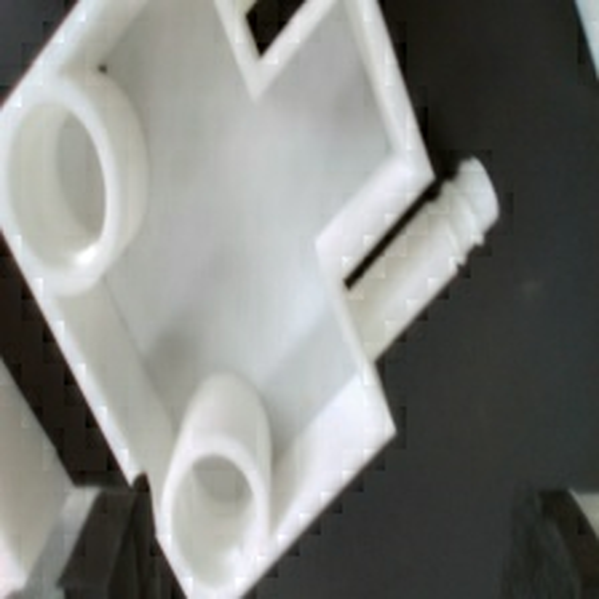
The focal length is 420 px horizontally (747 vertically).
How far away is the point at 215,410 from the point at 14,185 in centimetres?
6.6

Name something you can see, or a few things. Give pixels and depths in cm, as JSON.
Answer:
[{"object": "ribbed peg", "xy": [429, 236], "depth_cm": 12.9}, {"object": "flat white chair panel", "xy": [242, 242], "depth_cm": 14.4}]

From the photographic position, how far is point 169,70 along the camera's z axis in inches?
5.32

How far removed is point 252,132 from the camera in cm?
13.9

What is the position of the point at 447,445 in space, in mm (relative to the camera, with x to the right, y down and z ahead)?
(55, 32, 162)

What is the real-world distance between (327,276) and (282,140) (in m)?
0.04

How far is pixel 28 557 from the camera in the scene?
132mm

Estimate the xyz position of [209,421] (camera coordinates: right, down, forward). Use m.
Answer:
(-0.029, 0.022, 0.131)

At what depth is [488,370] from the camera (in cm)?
15.8

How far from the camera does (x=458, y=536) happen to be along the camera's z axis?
0.17 meters

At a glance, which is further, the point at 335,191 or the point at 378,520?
the point at 378,520

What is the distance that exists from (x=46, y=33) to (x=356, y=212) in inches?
3.99

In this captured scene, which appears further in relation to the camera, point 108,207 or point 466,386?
point 466,386

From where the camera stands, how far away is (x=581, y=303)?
0.15 meters

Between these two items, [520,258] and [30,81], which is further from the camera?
[520,258]

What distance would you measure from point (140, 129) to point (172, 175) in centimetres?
1.2

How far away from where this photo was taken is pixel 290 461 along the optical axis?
14.9 centimetres

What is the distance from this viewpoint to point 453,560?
0.17 meters
